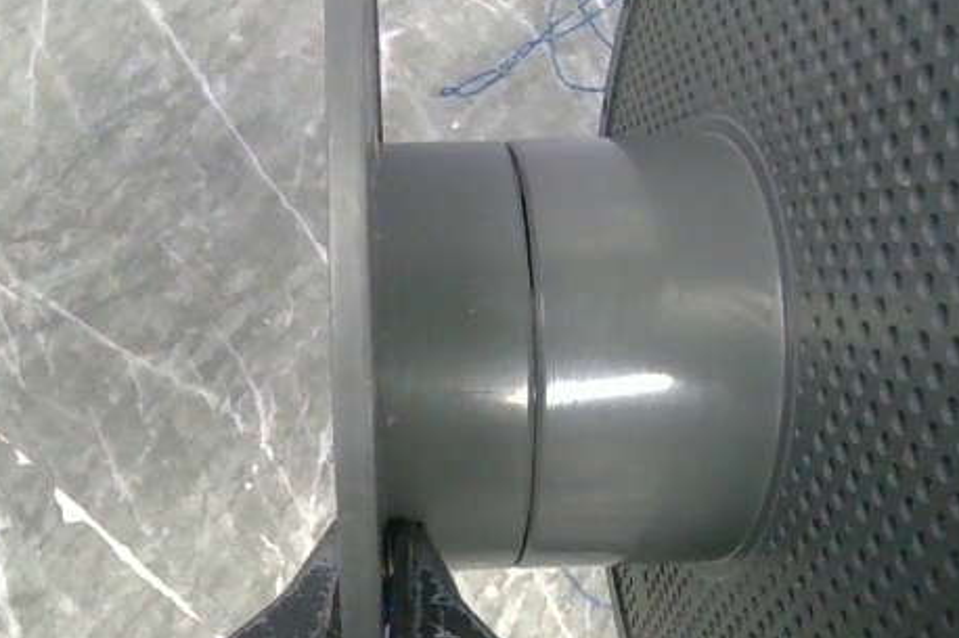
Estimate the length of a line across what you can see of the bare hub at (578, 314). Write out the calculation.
Real span ~ 7.2 cm
Opposite edges: (573, 138), (586, 563)
Apparent span = sqrt((586 - 573)**2 + (563 - 138)**2) = 425 px
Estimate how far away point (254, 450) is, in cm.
49.8
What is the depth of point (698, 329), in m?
0.14
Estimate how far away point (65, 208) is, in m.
0.52
